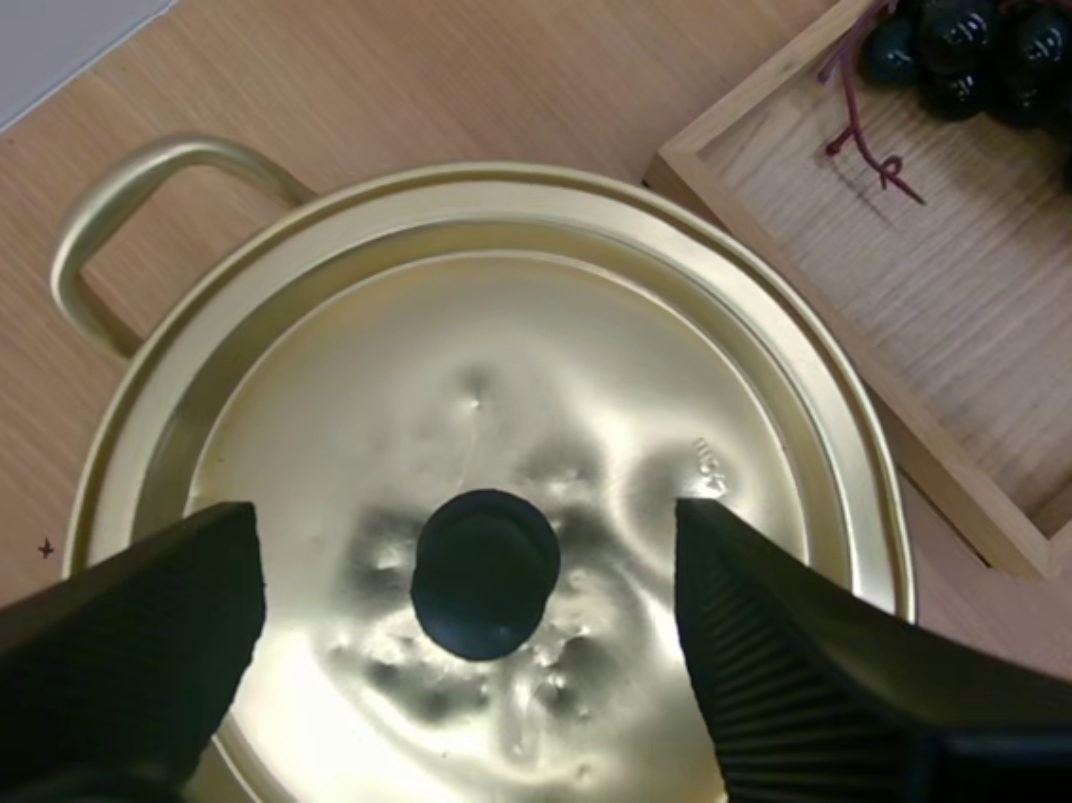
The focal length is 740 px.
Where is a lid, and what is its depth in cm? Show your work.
Location: (535, 338)
Edge pixels: (82, 483), (894, 483)
Apparent span = 894 - 82 = 812 px
Physical span ≈ 16.6 cm
Distance = focal length * physical span / apparent span = 740 * 16.6 / 812 = 15.1 cm
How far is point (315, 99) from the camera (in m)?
0.237
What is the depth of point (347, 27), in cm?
24.1
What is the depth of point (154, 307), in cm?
22.7
